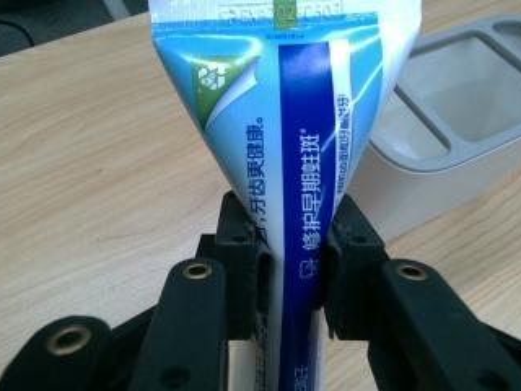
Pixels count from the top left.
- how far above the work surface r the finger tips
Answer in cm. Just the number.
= 13.9
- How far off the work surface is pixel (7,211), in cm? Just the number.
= 0.0
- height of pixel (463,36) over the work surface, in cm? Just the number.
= 10.9
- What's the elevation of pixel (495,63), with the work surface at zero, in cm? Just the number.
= 10.4
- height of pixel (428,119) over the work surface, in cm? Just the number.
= 11.1
